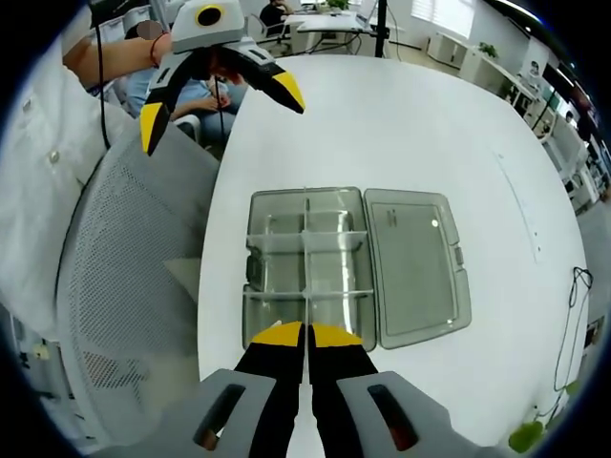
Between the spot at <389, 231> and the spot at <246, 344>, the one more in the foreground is the spot at <246, 344>.
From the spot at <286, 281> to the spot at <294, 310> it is 3.3 cm.
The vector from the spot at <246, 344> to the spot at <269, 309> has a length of 5.9 cm.
